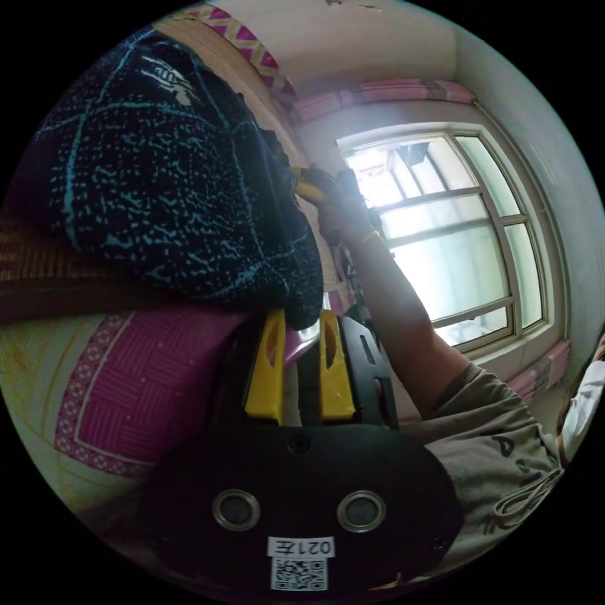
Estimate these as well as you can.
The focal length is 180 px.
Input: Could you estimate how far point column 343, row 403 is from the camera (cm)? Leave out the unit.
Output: 6.5
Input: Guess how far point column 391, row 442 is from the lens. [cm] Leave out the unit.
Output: 4.5
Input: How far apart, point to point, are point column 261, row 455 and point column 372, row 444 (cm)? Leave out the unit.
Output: 3.5
